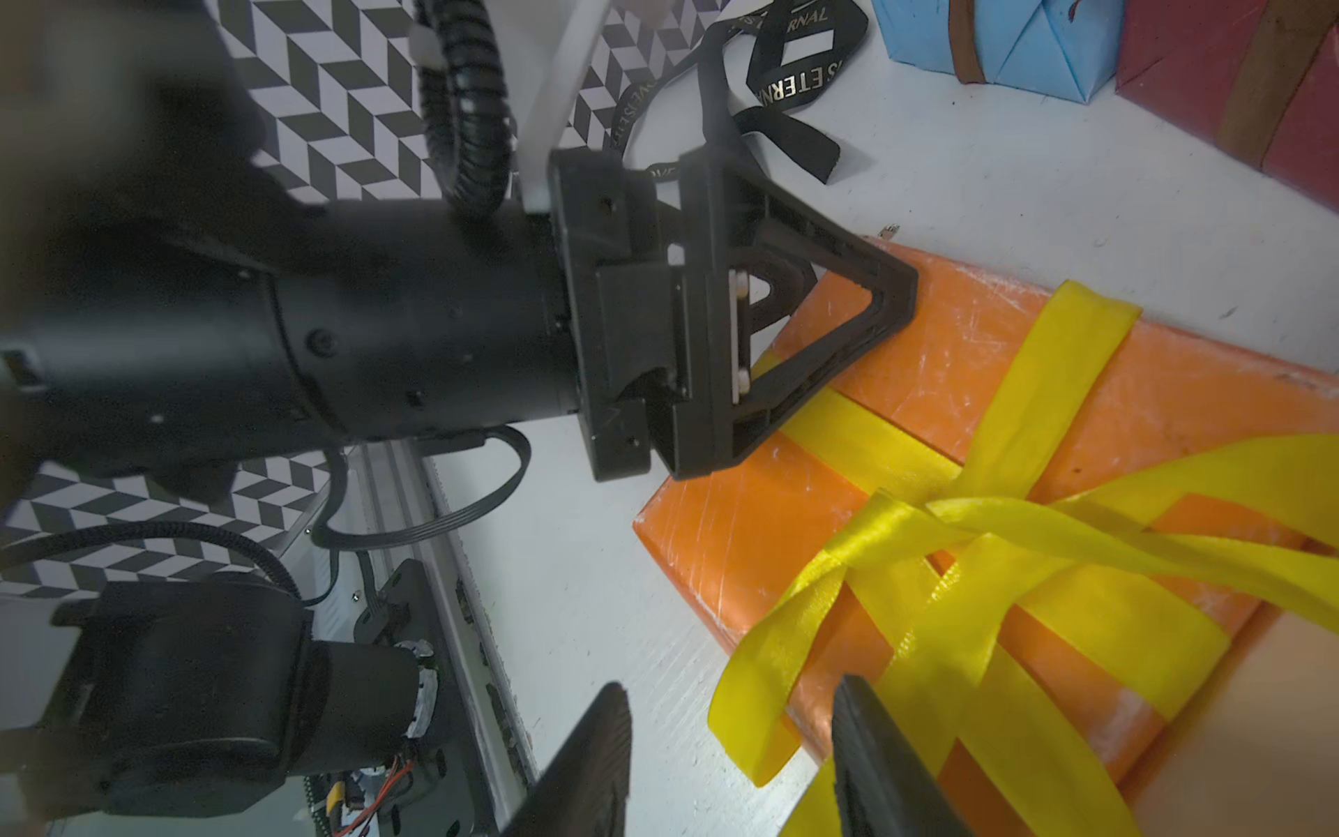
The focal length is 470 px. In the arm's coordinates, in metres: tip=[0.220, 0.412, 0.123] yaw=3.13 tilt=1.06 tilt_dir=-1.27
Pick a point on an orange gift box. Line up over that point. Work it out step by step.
Orange gift box: at (941, 363)
Going straight down, the gripper lands at: (785, 707)
Offset right in the picture ≈ 0.056 m
Offset up in the picture ≈ 0.082 m
Picture right, in the arm's axes = (cos(yaw), sin(yaw)) = (cos(3.13), sin(3.13)) = (-1.000, 0.012)
Picture up, in the arm's axes = (-sin(yaw), cos(yaw)) = (-0.012, -1.000)
Move = offset right × picture right + offset up × picture up = 0.056 × (-1.000, 0.012) + 0.082 × (-0.012, -1.000) = (-0.057, -0.081) m
Target = tip + move = (0.220, 0.412) + (-0.057, -0.081) = (0.163, 0.331) m
Distance to move = √((-0.057)² + (-0.081)²) = 0.099 m
Lined up already (within 0.02 m)? 0.099 ≥ 0.02, so no
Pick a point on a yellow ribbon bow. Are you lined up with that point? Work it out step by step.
Yellow ribbon bow: at (934, 522)
Going straight down, the gripper lands at: (785, 707)
Offset right in the picture ≈ 0.046 m
Offset up in the picture ≈ 0.038 m
Picture right, in the arm's axes = (cos(yaw), sin(yaw)) = (cos(3.13), sin(3.13)) = (-1.000, 0.012)
Picture up, in the arm's axes = (-sin(yaw), cos(yaw)) = (-0.012, -1.000)
Move = offset right × picture right + offset up × picture up = 0.046 × (-1.000, 0.012) + 0.038 × (-0.012, -1.000) = (-0.046, -0.037) m
Target = tip + move = (0.220, 0.412) + (-0.046, -0.037) = (0.174, 0.375) m
Distance to move = √((-0.046)² + (-0.037)²) = 0.059 m
Lined up (within 0.02 m)? 0.059 ≥ 0.02, so no
